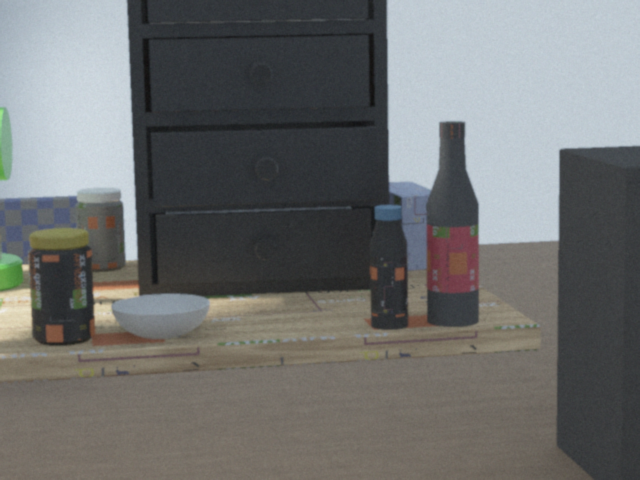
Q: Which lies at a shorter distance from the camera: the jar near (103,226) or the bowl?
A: The bowl.
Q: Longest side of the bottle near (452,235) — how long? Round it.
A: 0.2 m.
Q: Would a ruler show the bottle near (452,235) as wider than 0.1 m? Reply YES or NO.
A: NO.
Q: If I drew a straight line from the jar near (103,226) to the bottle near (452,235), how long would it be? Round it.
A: 0.6 m.
